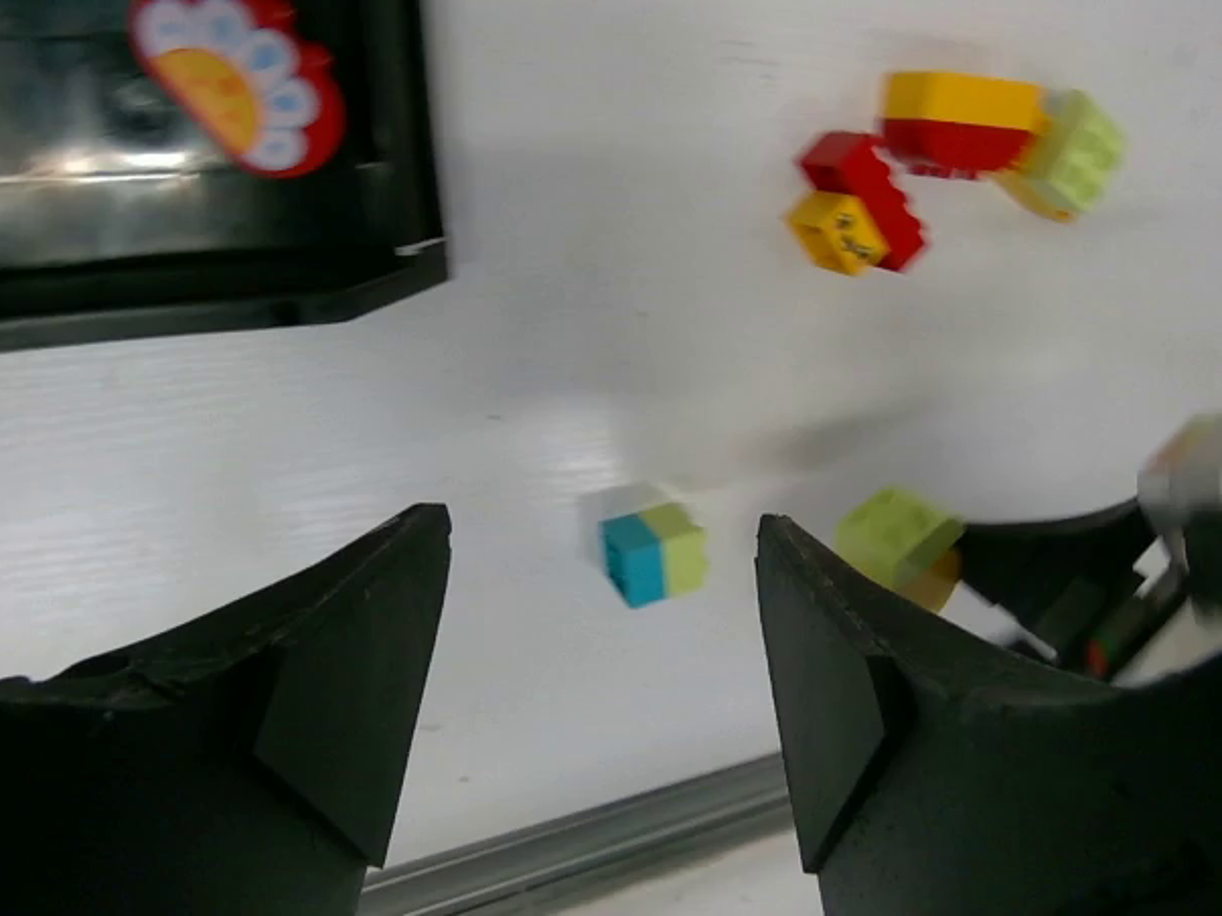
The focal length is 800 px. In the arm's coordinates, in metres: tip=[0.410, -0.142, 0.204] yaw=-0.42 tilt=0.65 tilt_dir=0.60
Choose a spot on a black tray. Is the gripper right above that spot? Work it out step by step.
Black tray: at (124, 227)
Going straight down, the gripper lands at: (438, 327)
Error right in the picture ≈ -0.103 m
Error up in the picture ≈ 0.043 m
Picture right, in the arm's axes = (cos(yaw), sin(yaw)) = (cos(-0.42), sin(-0.42)) = (0.913, -0.408)
Picture up, in the arm's axes = (-sin(yaw), cos(yaw)) = (0.408, 0.913)
Move = error right × picture right + error up × picture up = -0.103 × (0.913, -0.408) + 0.043 × (0.408, 0.913) = (-0.076, 0.081) m
Target = tip + move = (0.410, -0.142) + (-0.076, 0.081) = (0.334, -0.061) m
Distance to move = √((-0.076)² + 0.081²) = 0.111 m
Lined up (within 0.02 m)? 0.111 ≥ 0.02, so no
